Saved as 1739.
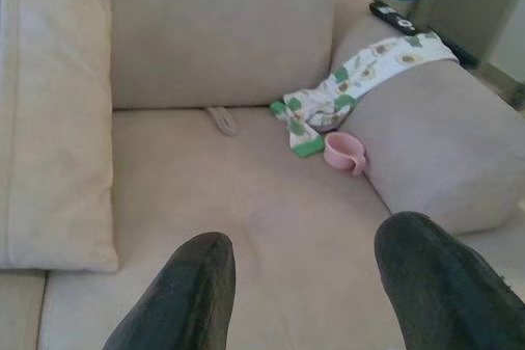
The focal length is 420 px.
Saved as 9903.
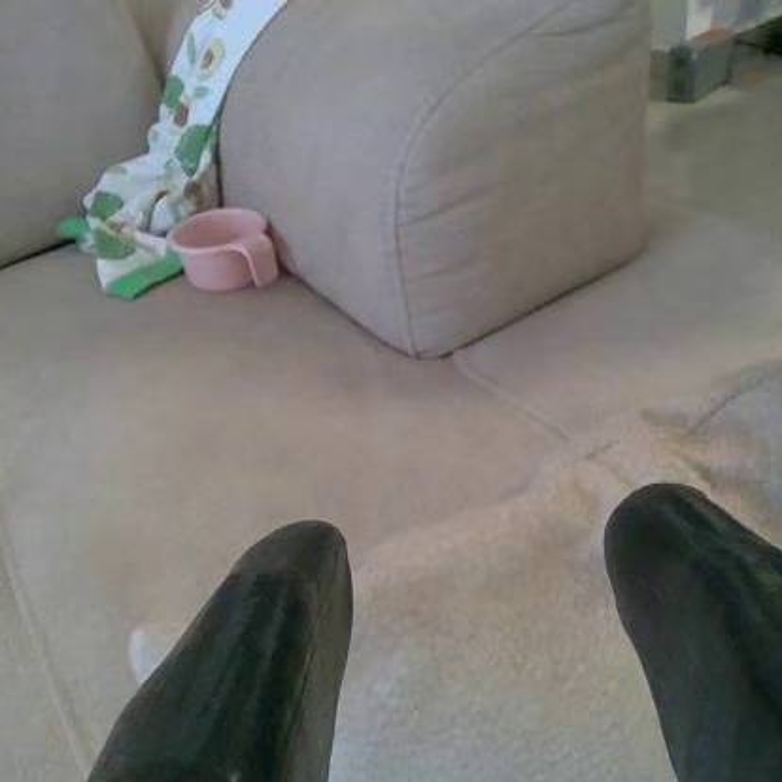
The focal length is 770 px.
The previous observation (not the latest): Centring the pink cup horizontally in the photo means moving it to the left.
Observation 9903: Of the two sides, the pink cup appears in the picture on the left.
